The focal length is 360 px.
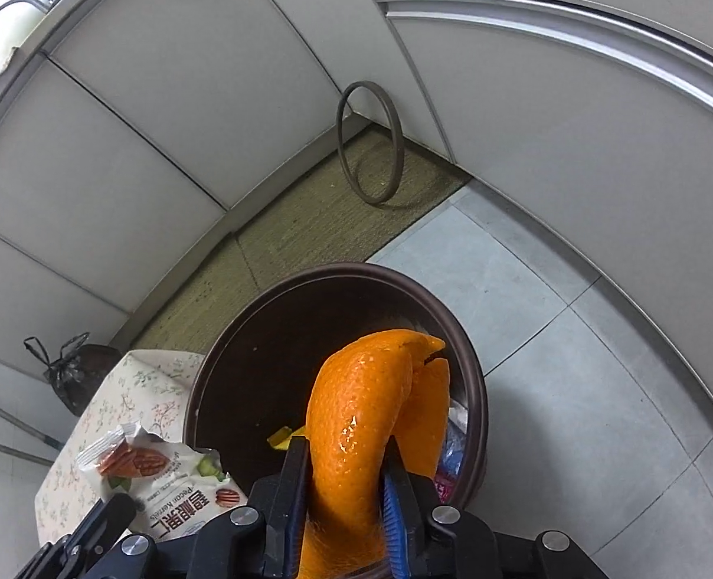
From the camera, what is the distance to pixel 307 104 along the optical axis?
783mm

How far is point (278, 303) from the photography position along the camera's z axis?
1.067ft

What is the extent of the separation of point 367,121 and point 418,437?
93.6 centimetres

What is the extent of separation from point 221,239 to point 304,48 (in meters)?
0.527

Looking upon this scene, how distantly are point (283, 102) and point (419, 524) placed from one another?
0.862 m

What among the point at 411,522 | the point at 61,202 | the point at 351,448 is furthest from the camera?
the point at 61,202

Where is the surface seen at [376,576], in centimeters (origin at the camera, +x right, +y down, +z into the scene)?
(1.3, 16.3, 16.1)

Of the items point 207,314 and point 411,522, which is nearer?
point 411,522

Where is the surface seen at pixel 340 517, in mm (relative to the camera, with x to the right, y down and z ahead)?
(-4, 61, 84)

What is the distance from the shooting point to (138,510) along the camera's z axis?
14.8cm

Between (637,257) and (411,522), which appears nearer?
(411,522)

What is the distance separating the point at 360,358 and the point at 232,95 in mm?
785

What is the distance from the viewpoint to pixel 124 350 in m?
0.925

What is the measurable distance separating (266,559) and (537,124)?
0.406 metres

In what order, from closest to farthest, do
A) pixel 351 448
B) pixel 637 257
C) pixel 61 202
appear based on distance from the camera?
1. pixel 351 448
2. pixel 637 257
3. pixel 61 202

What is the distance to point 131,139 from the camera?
0.627m

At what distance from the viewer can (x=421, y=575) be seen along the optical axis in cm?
5.2

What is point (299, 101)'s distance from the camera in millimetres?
768

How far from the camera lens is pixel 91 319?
810 mm

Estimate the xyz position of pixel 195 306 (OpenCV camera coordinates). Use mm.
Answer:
(-410, 33, 869)

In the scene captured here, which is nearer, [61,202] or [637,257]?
[637,257]

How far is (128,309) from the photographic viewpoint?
86.5 centimetres

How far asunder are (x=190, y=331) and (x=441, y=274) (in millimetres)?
611
